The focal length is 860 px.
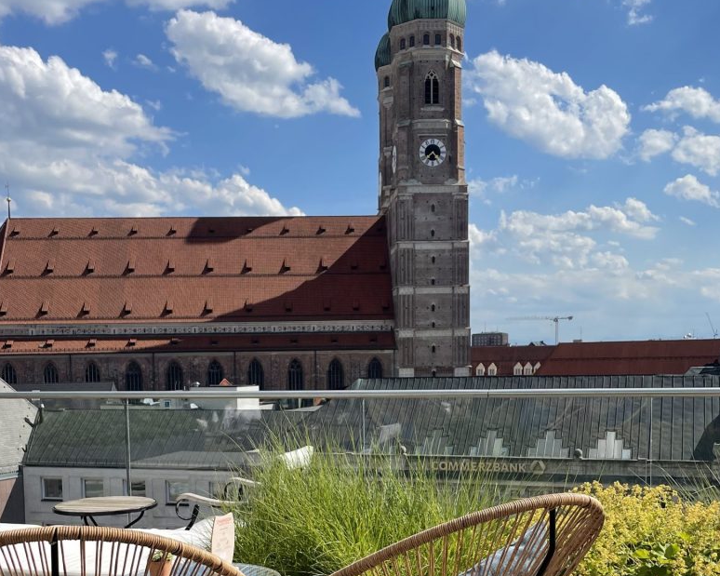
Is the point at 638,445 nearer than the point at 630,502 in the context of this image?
No

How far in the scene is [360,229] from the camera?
53.6 metres

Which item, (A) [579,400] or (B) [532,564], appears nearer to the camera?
(B) [532,564]

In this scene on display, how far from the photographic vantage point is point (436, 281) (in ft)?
159

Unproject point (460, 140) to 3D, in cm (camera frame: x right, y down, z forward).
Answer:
(573, -842, 4973)

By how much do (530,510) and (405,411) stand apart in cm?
207

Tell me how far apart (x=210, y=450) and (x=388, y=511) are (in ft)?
3.85

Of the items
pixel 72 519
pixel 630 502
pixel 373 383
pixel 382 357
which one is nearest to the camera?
pixel 630 502

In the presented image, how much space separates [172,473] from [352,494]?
1250 mm

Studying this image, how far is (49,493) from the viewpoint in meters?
4.36

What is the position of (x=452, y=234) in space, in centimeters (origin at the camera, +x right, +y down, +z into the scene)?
(517, -301, 4868)

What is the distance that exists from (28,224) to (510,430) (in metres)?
52.9

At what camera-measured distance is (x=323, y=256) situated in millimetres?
52402

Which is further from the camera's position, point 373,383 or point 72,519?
point 373,383

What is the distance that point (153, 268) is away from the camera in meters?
51.2

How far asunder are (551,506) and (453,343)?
46305 mm

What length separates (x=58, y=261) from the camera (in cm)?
5076

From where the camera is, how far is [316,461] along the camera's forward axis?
3582mm

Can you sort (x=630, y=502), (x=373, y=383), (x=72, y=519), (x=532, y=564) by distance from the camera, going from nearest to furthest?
(x=532, y=564), (x=630, y=502), (x=72, y=519), (x=373, y=383)

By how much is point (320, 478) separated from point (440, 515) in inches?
19.4

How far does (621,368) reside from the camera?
69.3 meters

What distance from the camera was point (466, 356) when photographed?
1906 inches

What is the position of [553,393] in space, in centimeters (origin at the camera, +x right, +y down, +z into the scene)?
(86, 47, 386)
